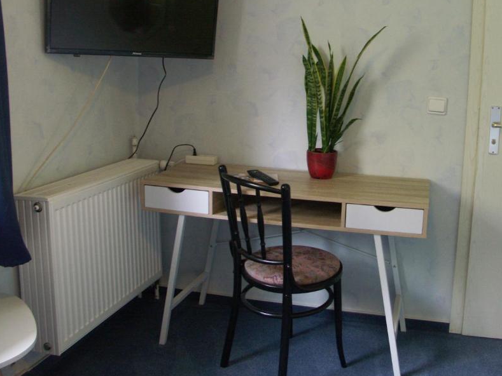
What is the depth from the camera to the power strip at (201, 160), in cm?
257.4
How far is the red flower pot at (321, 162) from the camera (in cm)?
233.2
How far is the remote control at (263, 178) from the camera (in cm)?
221.3
